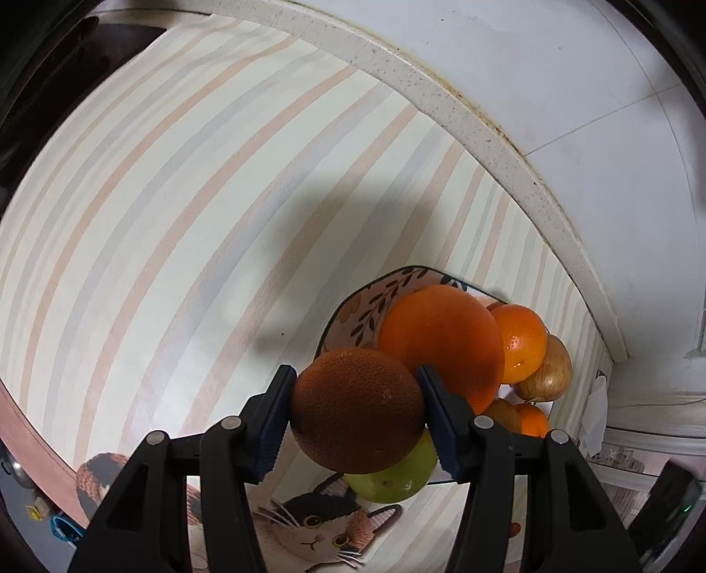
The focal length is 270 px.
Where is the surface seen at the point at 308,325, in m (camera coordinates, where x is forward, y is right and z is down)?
(0.174, -0.030, 0.017)

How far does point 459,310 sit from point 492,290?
5.23 inches

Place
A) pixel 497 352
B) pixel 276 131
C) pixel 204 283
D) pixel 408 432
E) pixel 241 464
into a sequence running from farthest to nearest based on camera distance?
pixel 276 131 > pixel 204 283 > pixel 497 352 > pixel 408 432 > pixel 241 464

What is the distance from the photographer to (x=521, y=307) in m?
0.175

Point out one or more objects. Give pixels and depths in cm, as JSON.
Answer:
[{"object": "pale stone ledge", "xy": [486, 137], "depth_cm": 21.8}, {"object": "onion-coloured fruit", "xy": [547, 373], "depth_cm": 17.8}, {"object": "dark brown-orange round fruit", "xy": [356, 408], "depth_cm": 8.5}, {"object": "patterned fruit plate", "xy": [353, 313], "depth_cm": 16.2}, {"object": "striped tablecloth", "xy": [177, 212], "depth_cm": 14.7}, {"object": "green fruit", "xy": [393, 478], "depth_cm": 11.2}]

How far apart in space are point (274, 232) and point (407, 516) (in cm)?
26.7

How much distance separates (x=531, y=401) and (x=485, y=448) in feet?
0.641

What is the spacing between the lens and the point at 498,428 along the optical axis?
6.8 centimetres

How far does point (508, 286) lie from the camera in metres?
0.247

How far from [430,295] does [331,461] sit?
0.096 metres

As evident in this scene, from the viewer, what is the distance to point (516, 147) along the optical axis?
217 mm

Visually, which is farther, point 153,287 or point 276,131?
point 276,131

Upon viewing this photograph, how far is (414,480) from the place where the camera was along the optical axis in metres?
0.113

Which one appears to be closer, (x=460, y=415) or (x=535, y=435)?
(x=460, y=415)

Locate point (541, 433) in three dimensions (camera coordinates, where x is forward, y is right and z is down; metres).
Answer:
(0.177, 0.168, 0.121)

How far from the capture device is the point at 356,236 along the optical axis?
0.191 meters

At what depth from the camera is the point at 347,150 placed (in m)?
0.195

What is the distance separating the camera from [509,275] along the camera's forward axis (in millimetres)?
249
